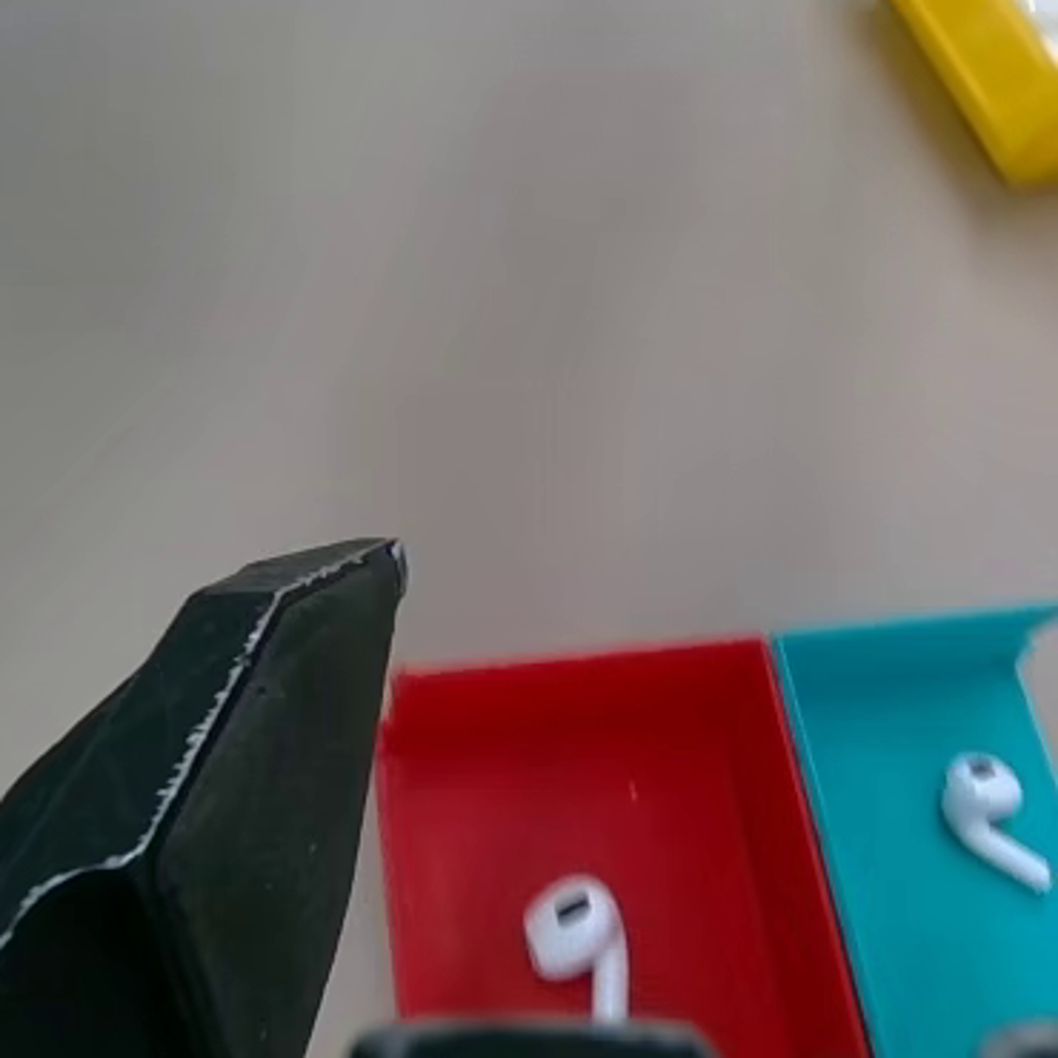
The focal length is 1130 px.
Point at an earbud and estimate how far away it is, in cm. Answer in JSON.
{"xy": [982, 793], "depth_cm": 23.7}
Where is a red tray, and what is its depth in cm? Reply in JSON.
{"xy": [639, 770], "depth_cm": 22.6}
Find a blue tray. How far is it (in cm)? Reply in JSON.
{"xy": [967, 942], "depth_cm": 22.9}
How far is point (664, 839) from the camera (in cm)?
22.1
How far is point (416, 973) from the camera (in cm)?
19.8
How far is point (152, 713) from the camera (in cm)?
6.5
